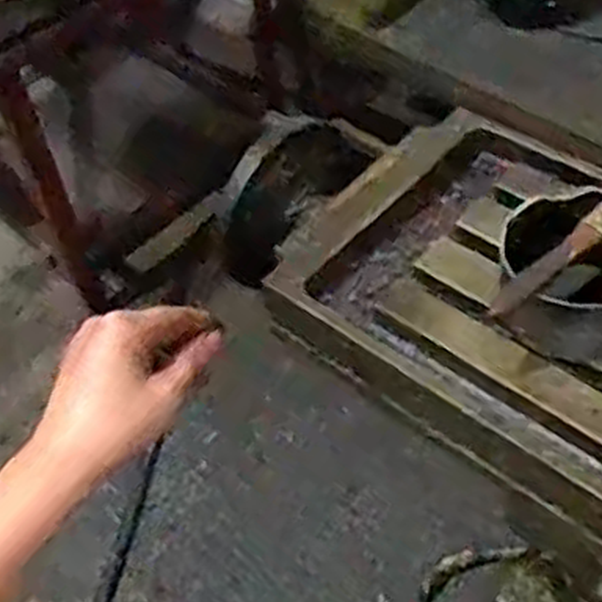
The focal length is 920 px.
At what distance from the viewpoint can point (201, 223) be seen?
5.758 ft

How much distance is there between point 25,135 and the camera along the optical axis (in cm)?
167.1

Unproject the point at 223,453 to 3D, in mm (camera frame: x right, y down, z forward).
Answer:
(-127, 249, 1530)

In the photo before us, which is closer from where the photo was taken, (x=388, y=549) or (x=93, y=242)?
(x=388, y=549)

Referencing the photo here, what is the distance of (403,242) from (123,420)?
0.29 metres

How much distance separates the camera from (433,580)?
4.533 feet

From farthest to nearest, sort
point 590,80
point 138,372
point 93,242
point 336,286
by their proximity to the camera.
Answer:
point 93,242
point 590,80
point 336,286
point 138,372

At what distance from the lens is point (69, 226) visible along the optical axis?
178.8cm

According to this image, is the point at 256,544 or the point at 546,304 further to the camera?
the point at 256,544

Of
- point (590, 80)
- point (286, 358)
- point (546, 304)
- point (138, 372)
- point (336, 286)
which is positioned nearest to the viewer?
point (138, 372)

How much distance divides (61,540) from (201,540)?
0.21m

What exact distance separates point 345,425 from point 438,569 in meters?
0.27

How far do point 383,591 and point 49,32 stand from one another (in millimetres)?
1030

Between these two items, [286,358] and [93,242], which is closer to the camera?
[286,358]

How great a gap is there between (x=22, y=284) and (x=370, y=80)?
2.592 feet

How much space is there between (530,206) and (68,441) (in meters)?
0.32

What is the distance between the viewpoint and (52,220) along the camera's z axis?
1775 millimetres

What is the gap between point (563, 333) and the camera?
559 mm

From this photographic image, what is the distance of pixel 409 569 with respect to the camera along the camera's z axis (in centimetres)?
140.0

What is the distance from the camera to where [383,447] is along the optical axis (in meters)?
1.47

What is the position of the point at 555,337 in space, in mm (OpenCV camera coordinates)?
(155, 22, 559)

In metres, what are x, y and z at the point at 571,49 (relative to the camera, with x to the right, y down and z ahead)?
(0.413, -0.384, 1.373)

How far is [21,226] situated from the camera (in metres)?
1.90
